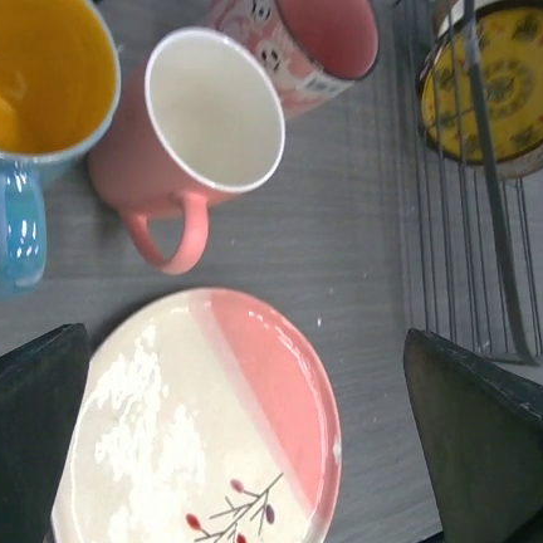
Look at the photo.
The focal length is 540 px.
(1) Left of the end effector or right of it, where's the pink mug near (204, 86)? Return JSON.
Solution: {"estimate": "left"}
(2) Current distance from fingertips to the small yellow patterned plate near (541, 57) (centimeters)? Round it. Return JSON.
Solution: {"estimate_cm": 45}
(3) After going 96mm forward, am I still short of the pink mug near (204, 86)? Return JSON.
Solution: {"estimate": true}
